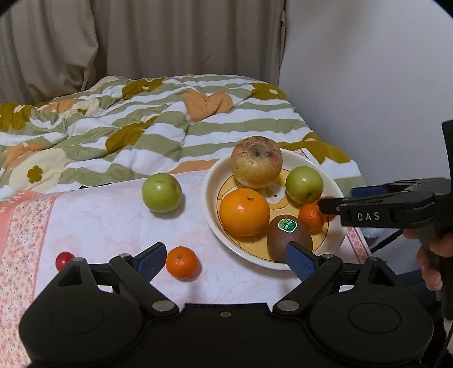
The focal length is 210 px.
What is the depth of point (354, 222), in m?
0.162
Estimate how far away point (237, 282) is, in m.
0.227
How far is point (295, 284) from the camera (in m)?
0.227
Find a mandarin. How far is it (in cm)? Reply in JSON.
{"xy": [181, 262], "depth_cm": 21.1}
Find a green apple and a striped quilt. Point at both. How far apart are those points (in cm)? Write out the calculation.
Green apple: at (161, 192), depth ≈ 25.1 cm
Striped quilt: at (158, 124), depth ≈ 64.6 cm
Offset across the image ≈ 27.5 cm
Depth offset = 64.6 - 25.1 = 39.5 cm
Total distance = √(offset across the image² + depth offset²) = √(27.5² + 39.5²) = 48.1 cm
